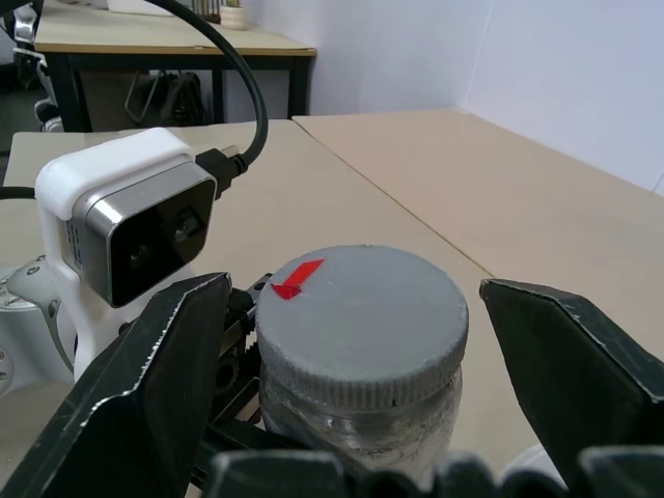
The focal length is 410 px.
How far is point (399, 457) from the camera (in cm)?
8.3
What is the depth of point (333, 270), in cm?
9.0
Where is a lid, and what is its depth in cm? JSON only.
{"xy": [361, 309], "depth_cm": 8.5}
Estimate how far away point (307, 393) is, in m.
0.076
